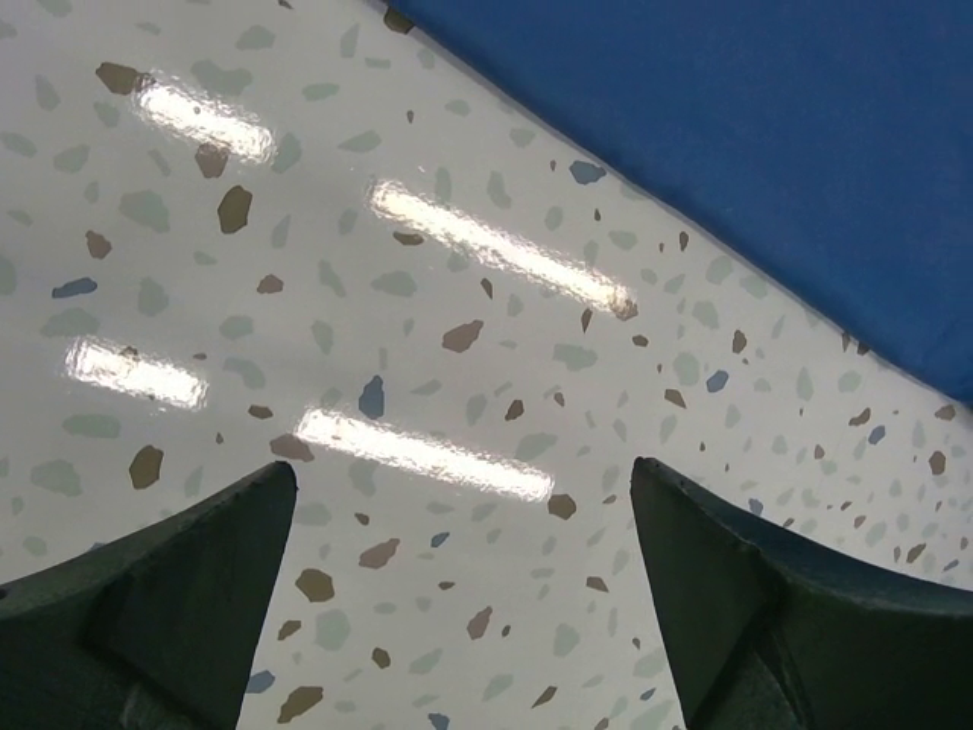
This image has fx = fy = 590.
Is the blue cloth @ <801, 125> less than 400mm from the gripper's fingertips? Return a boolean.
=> true
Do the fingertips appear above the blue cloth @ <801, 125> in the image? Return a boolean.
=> false
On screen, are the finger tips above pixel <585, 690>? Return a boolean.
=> true
